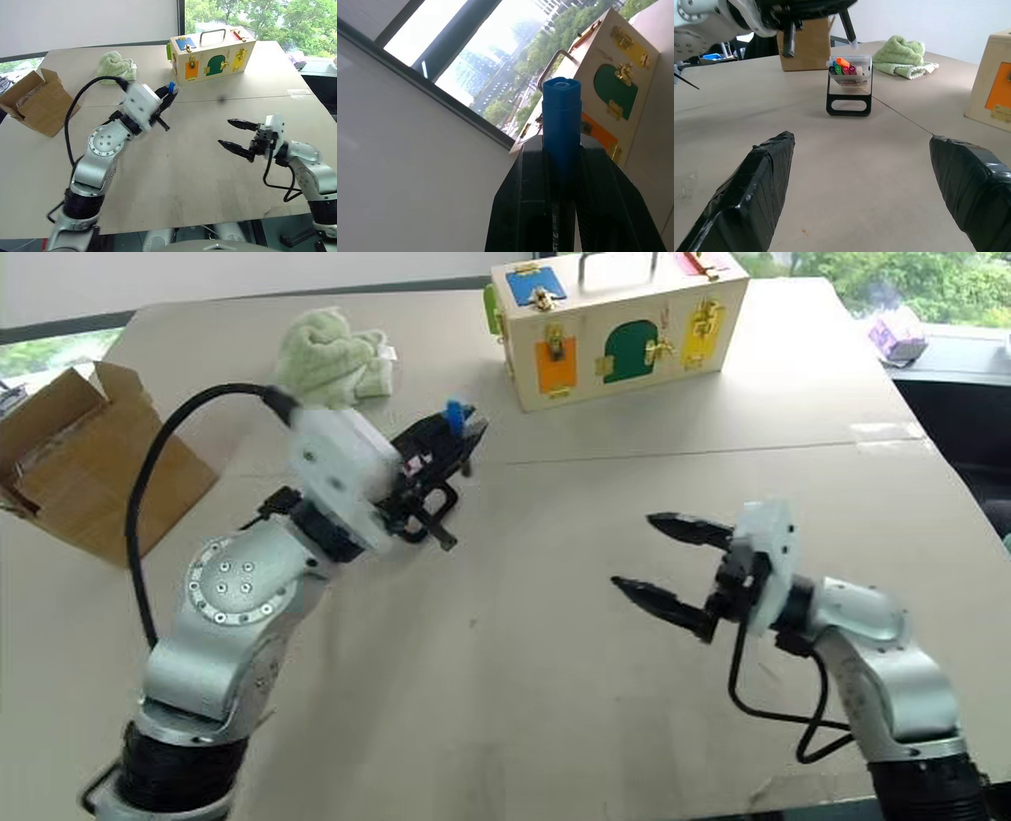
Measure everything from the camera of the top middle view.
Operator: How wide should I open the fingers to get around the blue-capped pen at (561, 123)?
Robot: 0.011 metres
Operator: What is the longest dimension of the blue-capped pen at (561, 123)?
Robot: 0.034 metres
